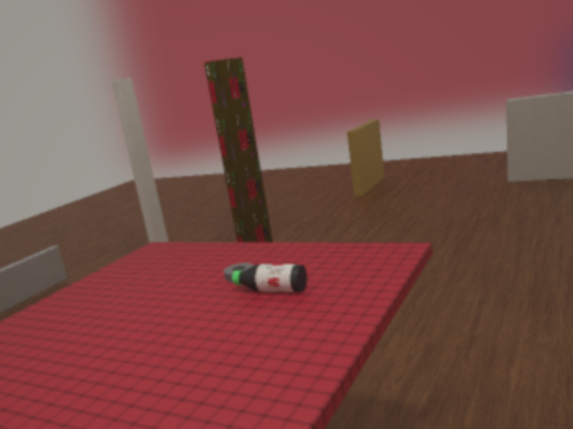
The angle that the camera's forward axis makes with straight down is 76 degrees.
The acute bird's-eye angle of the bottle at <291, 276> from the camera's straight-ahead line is 66 degrees.
